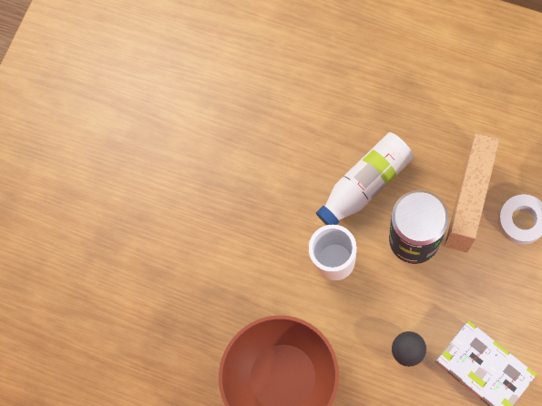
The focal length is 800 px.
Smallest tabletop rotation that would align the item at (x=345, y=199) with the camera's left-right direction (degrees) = 44
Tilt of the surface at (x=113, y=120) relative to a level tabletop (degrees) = 0
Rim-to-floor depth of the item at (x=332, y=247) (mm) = 78
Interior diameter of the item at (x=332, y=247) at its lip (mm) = 48
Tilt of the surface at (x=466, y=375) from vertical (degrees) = 89
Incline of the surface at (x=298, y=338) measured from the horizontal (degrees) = 48
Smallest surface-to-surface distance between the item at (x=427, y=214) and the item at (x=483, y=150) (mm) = 6
